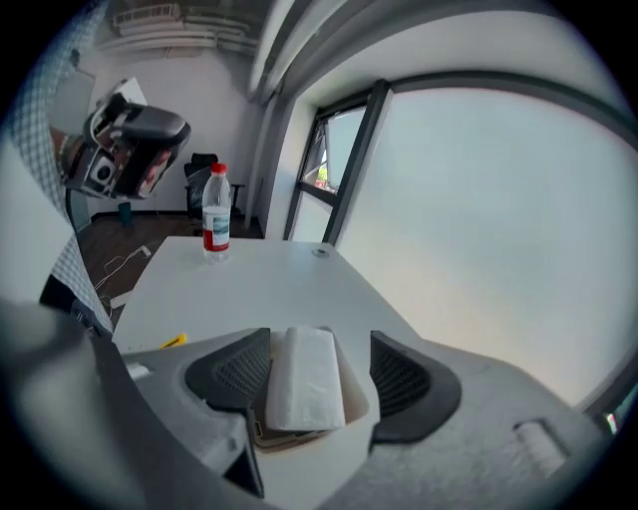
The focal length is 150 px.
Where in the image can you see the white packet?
[304,383]

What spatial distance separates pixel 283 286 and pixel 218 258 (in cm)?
16.8

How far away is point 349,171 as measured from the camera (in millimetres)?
875

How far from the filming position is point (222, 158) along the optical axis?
176.5 cm

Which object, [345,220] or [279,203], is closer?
[345,220]

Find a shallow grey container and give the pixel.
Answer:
[365,400]

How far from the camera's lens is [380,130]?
2.493ft

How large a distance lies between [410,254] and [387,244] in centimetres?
14.2

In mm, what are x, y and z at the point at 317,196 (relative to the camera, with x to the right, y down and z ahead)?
(-33, -544, 1354)

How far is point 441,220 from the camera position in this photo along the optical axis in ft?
1.767

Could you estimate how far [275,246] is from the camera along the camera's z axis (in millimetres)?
475

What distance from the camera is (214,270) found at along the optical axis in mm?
301

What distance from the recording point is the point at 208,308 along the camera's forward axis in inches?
8.76

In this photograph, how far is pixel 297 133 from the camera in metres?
1.327

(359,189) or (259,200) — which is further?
(259,200)

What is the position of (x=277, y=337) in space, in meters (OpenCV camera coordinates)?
(-0.072, 0.137, 0.227)

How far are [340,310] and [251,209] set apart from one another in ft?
7.160

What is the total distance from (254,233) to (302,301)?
197.2cm

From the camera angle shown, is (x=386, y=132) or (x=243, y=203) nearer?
(x=386, y=132)
